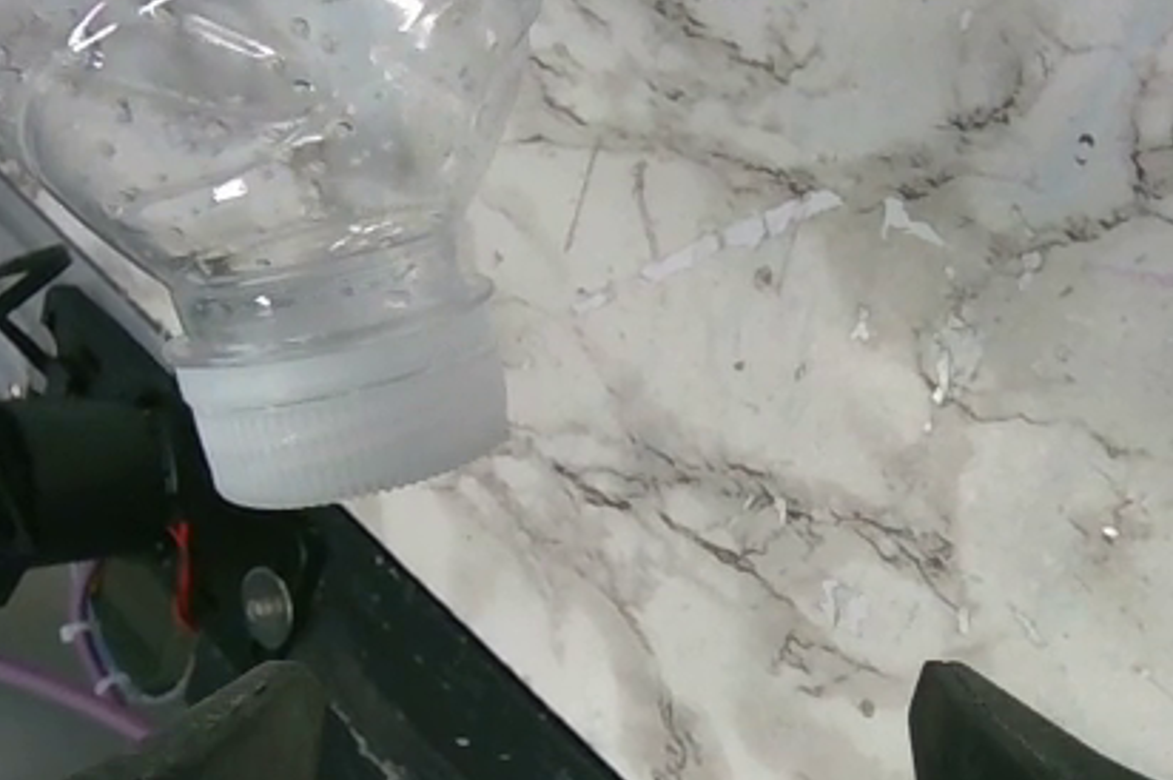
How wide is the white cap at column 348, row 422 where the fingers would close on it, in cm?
1.4 cm

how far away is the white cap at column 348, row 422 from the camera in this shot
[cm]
11.6 cm

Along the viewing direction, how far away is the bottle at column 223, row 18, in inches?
3.9 in

